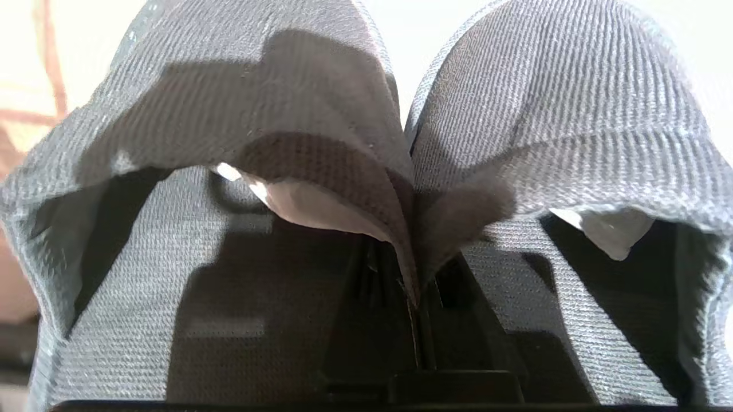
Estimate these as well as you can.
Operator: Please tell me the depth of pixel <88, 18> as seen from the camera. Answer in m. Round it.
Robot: About 0.45 meters.
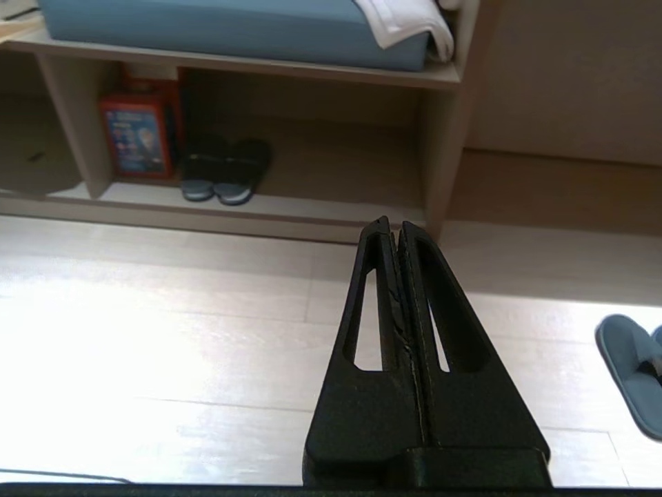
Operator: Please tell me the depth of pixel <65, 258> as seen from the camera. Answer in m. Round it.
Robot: About 1.04 meters.
